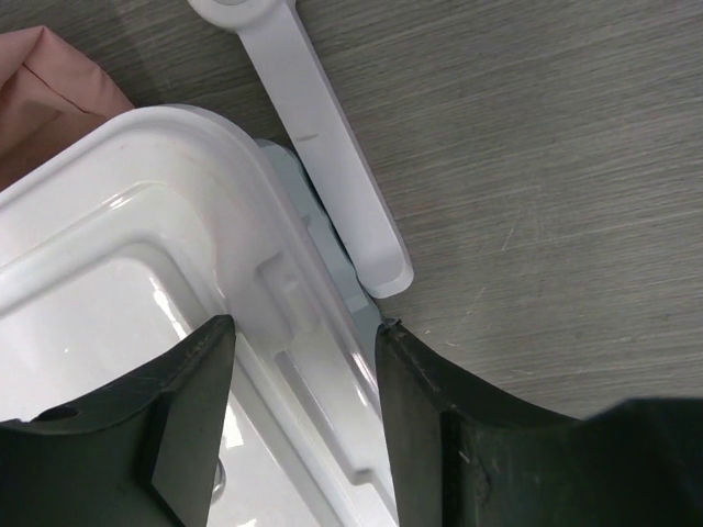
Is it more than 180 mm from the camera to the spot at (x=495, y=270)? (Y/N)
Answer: Y
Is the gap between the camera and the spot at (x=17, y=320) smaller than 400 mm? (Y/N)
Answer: Y
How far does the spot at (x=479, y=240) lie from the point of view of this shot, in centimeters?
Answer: ~28.3 cm
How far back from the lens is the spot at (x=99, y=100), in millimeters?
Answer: ~231 mm
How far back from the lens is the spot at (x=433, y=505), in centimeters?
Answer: ~7.8 cm
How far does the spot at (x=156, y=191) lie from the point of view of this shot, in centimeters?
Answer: ~13.3 cm
